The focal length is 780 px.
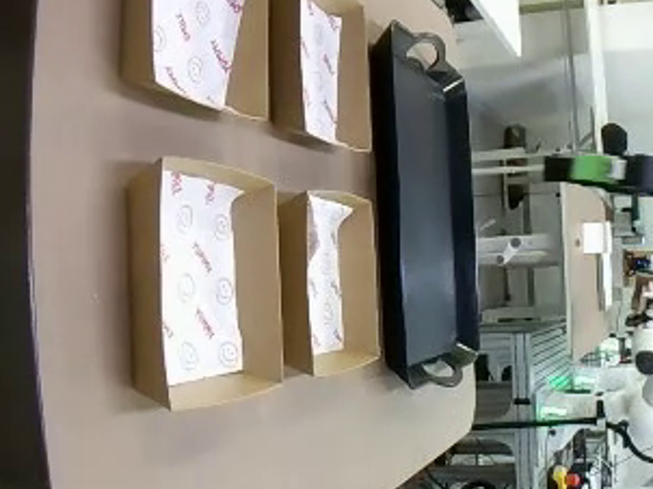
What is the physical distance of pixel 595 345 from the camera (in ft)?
8.347

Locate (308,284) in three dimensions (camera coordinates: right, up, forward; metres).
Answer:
(-0.015, -0.031, 0.610)

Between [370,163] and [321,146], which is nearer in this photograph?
[321,146]

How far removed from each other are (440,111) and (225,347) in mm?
566

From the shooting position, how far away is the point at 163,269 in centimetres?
43.7

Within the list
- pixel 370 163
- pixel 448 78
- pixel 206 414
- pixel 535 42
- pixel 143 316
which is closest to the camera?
pixel 143 316

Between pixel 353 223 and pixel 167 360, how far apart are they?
33.7cm

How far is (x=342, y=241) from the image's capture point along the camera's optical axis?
0.721 metres

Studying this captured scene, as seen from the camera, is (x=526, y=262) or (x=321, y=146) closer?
(x=321, y=146)

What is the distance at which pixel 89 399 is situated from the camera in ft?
1.344

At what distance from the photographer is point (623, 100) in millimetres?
4557

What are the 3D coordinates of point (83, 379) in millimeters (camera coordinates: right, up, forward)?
(-133, -70, 407)

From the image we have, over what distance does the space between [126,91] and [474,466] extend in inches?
89.53

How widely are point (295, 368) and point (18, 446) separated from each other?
0.299m

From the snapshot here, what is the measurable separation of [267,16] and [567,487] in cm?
241.8

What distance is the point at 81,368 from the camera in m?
0.406

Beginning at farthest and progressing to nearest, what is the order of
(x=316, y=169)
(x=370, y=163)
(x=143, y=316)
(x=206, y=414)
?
(x=370, y=163) > (x=316, y=169) > (x=206, y=414) > (x=143, y=316)

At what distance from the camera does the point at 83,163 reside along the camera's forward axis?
42.0 cm

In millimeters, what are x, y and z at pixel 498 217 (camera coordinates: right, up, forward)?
(1035, 173, 4671)

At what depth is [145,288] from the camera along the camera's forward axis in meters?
0.443

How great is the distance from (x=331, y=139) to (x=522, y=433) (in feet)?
6.303

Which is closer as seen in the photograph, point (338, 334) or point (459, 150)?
point (338, 334)

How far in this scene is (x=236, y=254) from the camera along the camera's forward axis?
1.820 feet
